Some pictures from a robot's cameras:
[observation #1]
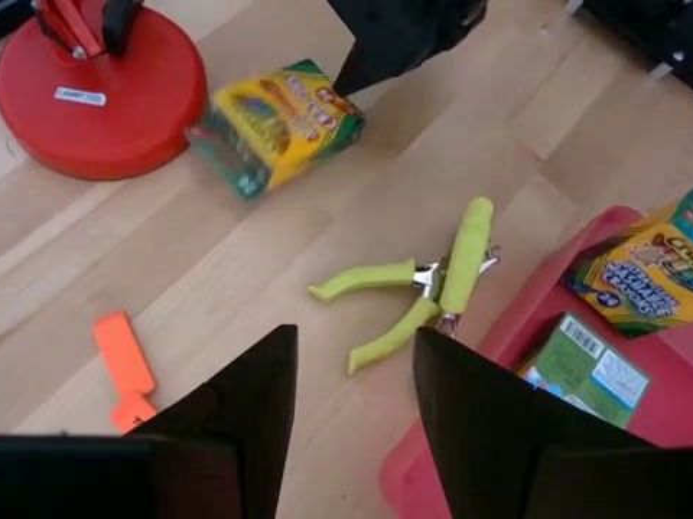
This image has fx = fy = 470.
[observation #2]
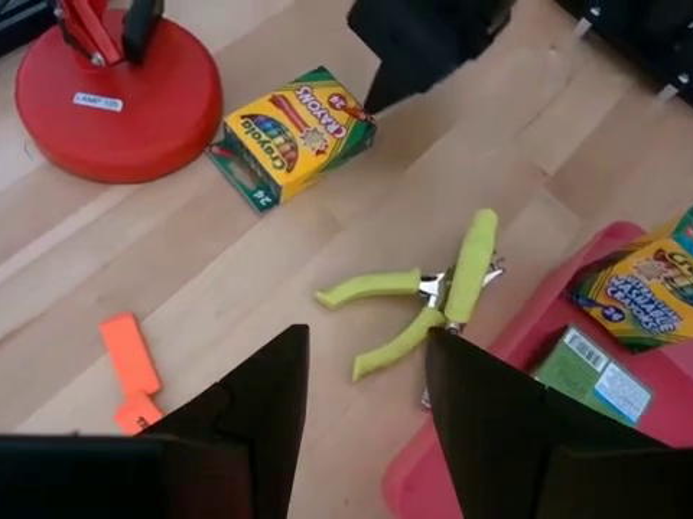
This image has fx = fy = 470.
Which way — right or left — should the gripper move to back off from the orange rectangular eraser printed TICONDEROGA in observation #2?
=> Right.
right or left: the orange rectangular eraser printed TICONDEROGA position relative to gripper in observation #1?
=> Left.
